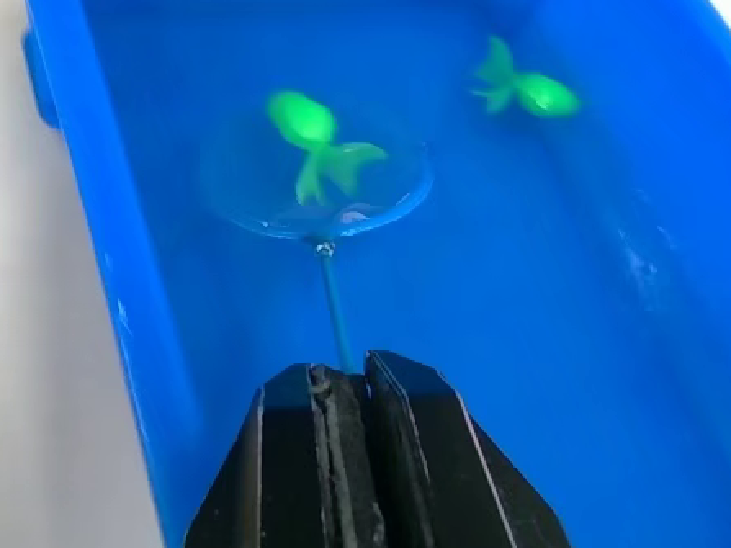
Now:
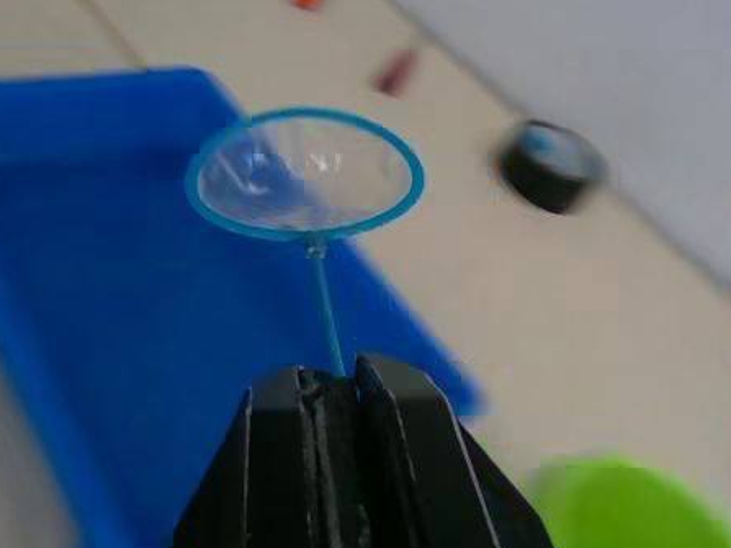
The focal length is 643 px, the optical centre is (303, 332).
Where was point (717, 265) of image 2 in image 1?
out of view
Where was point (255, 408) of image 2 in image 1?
on the gripper
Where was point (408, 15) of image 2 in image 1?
out of view
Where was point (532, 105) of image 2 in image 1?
out of view
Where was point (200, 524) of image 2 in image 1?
on the gripper
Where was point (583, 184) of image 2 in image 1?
out of view
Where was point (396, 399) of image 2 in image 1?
on the gripper
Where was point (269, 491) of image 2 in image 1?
on the gripper
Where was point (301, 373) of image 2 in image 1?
on the gripper
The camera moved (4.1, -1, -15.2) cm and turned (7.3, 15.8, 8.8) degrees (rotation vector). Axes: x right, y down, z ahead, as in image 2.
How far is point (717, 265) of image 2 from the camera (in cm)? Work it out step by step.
Match in image 1: out of view, so can't triangulate
Estimated depth ≈ 57.6 cm
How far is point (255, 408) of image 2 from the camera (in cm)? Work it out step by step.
Match in image 1: it moves with the camera, so can't triangulate
Estimated depth ≈ 7.3 cm
